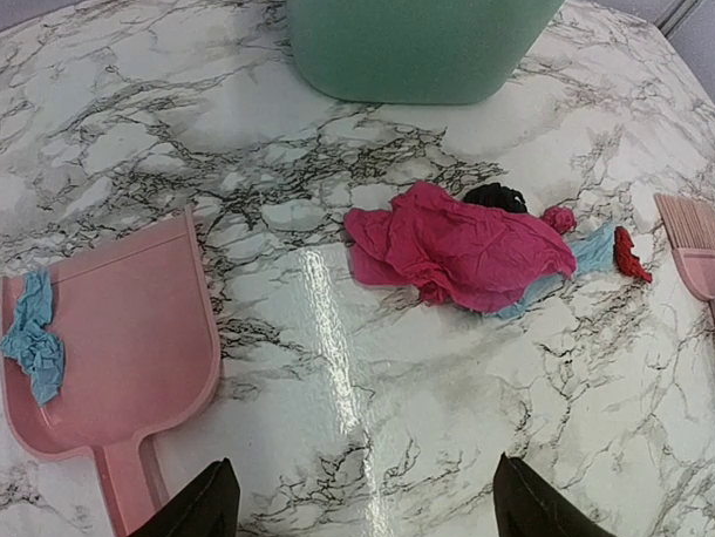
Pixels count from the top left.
Which object, pixel (276, 525) or pixel (319, 59), has more distance to the camera? -> pixel (319, 59)
Estimate the distance from the camera to pixel (42, 178). Report lengths in inches. Just the number. -> 8.9
Which sits in front relative to the camera, pixel (437, 68) or pixel (76, 266)? -> pixel (76, 266)
If I'm looking through this camera, how far away is pixel (667, 522) in inches? Just the number. -> 8.0
